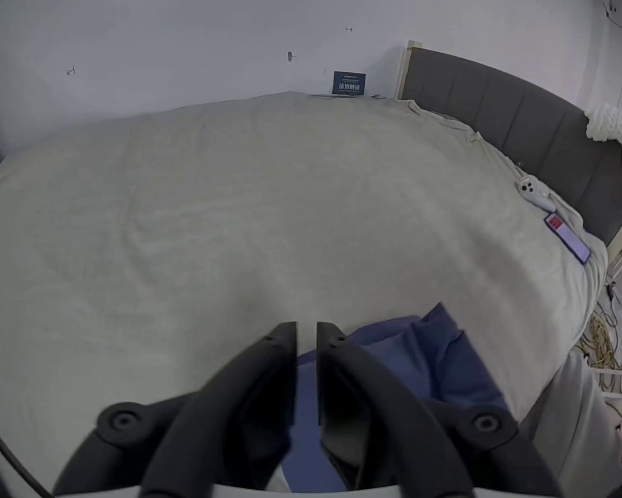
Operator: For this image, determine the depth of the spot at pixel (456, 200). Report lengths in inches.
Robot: Around 18 in
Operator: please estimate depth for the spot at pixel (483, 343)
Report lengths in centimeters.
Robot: Around 25 cm
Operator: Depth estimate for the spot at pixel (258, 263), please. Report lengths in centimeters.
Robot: Around 31 cm
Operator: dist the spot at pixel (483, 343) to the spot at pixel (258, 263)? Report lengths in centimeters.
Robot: Around 31 cm
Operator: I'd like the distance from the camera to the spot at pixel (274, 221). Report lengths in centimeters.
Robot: Around 36 cm
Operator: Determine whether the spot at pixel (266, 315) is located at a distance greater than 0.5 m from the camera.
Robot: No
